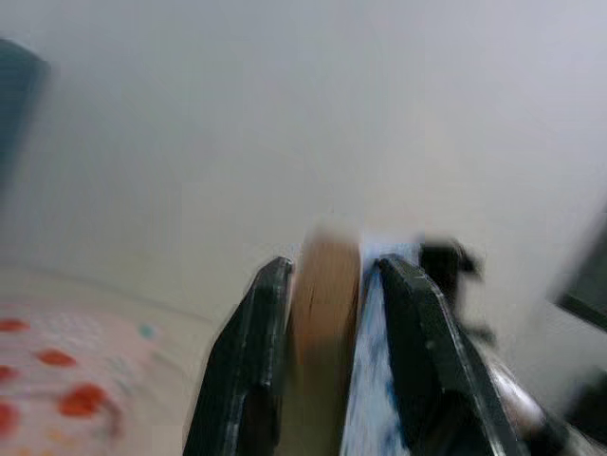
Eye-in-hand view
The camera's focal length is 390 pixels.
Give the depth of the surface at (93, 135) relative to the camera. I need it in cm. Around 84.2 cm.
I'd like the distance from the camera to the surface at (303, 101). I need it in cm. Around 86.9 cm.
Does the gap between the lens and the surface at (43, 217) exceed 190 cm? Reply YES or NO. NO.
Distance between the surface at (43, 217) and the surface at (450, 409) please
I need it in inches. Around 39.2 in.
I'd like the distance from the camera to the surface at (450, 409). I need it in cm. Around 6.7 cm.
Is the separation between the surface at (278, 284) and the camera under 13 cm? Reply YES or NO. YES.
